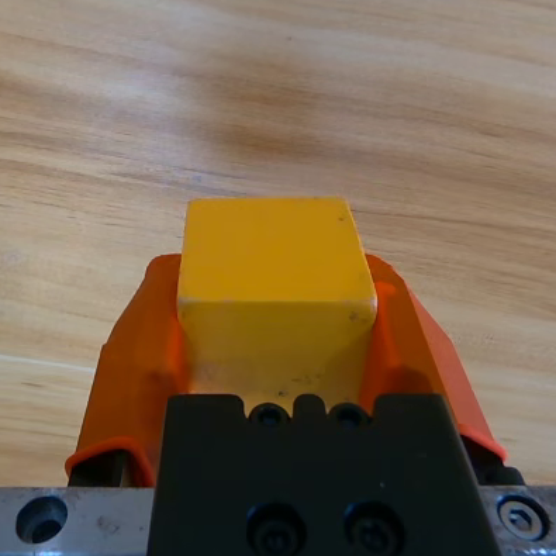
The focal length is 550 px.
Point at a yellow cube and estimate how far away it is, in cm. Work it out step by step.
Position in the image: (276, 289)
Opposite edges: (177, 304), (375, 302)
Span in the image = sqrt((375 - 177)**2 + (304 - 302)**2) = 198 px
True span ~ 4.2 cm
Distance from the camera = focal length * true span / span in the image = 550 * 4.2 / 198 = 11.7 cm
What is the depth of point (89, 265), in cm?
22.8
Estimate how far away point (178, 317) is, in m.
0.12
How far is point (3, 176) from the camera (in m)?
0.21
